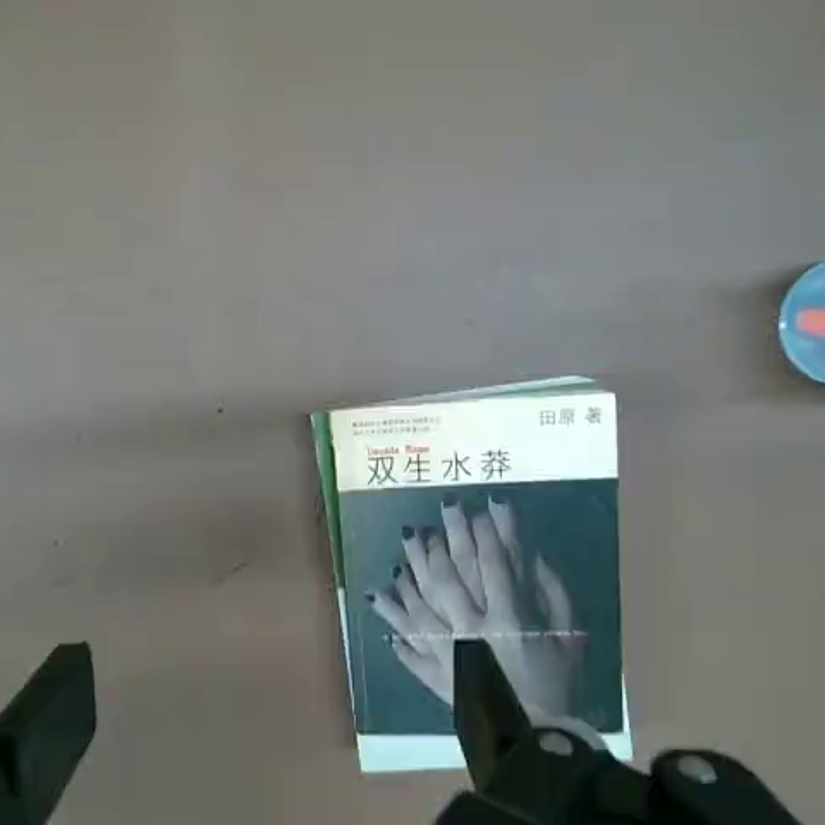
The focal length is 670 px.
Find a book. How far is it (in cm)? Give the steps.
Location: (471, 499)
Edge pixels: (335, 581), (617, 567)
Apparent size = √((617 - 335)² + (581 - 567)²) = 282 px
Physical size ≈ 17.1 cm
Distance = focal length · physical size / apparent size = 670 · 17.1 / 282 = 40.6 cm
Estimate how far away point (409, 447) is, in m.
0.401
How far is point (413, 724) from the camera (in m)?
0.423
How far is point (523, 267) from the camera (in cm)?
44.3
